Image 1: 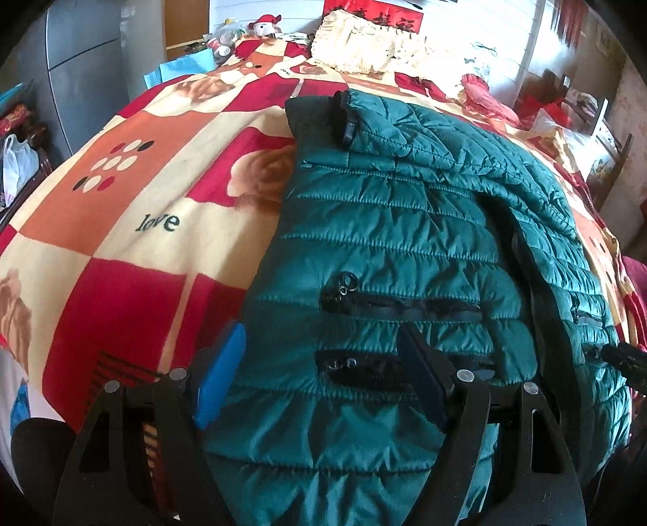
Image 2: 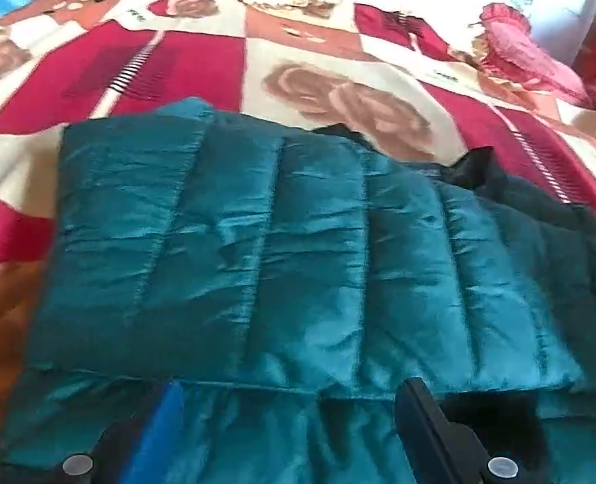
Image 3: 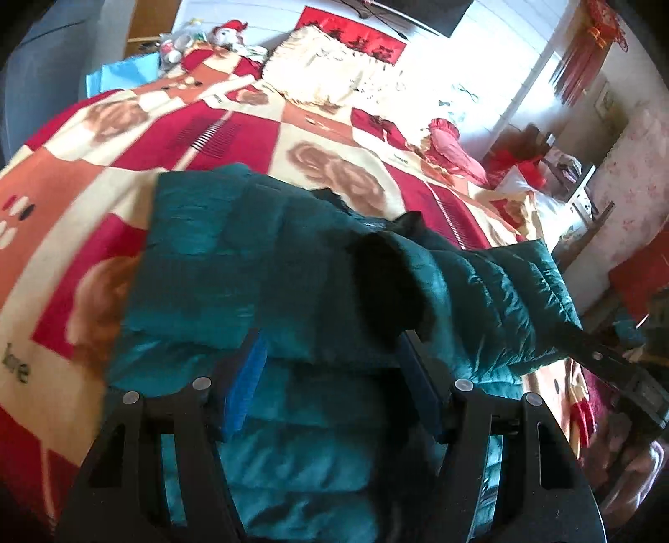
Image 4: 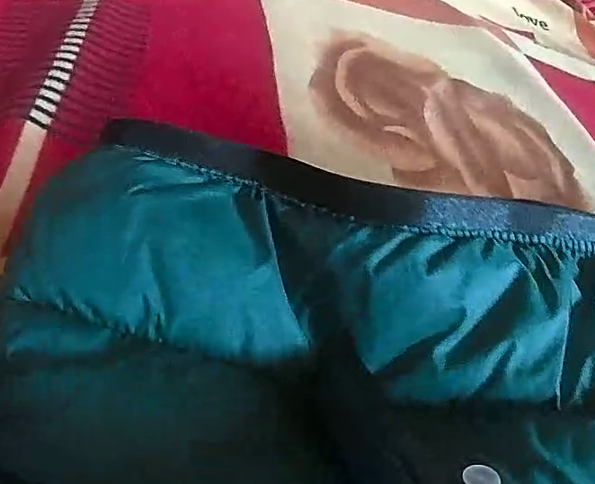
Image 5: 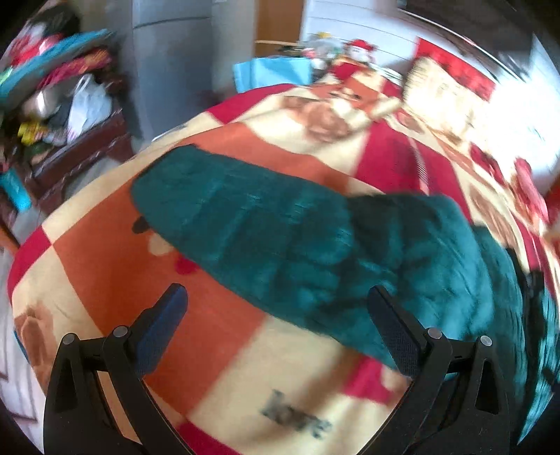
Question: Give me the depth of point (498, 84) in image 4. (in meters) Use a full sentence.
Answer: In camera coordinates, point (498, 84) in image 4 has a depth of 0.363m.

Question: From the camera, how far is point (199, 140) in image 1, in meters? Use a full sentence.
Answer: The camera depth at point (199, 140) in image 1 is 0.270m.

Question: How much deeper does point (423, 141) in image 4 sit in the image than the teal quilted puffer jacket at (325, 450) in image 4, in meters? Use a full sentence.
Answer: The front-to-back separation from the teal quilted puffer jacket at (325, 450) in image 4 back to point (423, 141) in image 4 is 0.188m.

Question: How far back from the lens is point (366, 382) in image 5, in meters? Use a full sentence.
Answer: From the lens, point (366, 382) in image 5 is about 0.113m away.

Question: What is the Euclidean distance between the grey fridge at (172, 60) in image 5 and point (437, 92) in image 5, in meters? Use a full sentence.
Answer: Point (437, 92) in image 5 lies at a distance from the grey fridge at (172, 60) in image 5 of about 1.297m.

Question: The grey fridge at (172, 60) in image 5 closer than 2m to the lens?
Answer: yes

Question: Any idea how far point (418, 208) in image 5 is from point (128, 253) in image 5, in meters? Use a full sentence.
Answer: Taking depth into account, point (418, 208) in image 5 and point (128, 253) in image 5 are 0.257m apart.

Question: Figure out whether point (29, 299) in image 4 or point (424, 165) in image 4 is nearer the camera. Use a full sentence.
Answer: In the depth comparison of point (424, 165) in image 4 and point (29, 299) in image 4, the closer one is point (29, 299) in image 4.

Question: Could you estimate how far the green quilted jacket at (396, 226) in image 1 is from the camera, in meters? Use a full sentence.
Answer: Looking through the camera, the green quilted jacket at (396, 226) in image 1 is about 0.165m away.

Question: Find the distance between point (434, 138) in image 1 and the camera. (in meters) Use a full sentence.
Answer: The distance between the lens and point (434, 138) in image 1 is 0.191m.

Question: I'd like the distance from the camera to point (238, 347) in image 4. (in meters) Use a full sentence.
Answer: The depth of point (238, 347) in image 4 is 0.114m.

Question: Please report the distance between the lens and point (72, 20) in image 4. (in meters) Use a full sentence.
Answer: The z-distance from the camera to point (72, 20) in image 4 is 0.291m.

